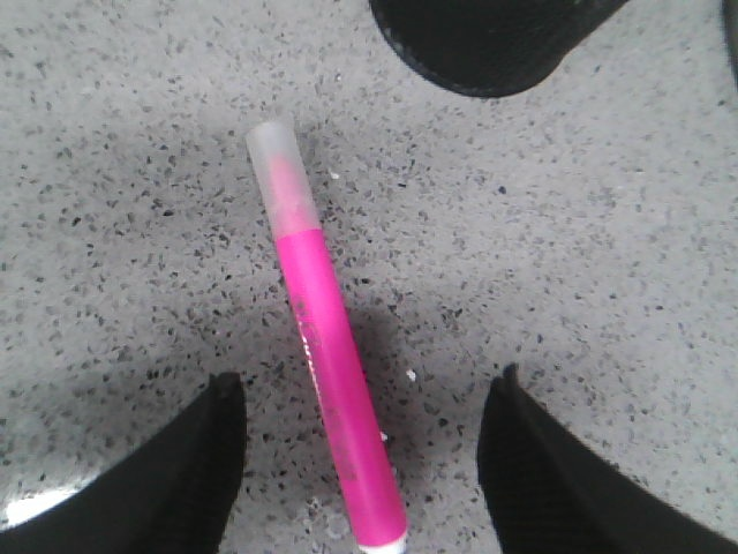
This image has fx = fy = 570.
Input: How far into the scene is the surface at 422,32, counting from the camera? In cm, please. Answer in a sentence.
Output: The distance between the camera and the surface at 422,32 comes out to 18.9 centimetres.
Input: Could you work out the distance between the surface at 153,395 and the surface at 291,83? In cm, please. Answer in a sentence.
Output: The real-world distance between the surface at 153,395 and the surface at 291,83 is approximately 10.7 centimetres.
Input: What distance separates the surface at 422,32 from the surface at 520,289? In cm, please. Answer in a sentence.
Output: Between the surface at 422,32 and the surface at 520,289, the distance is 9.3 centimetres.
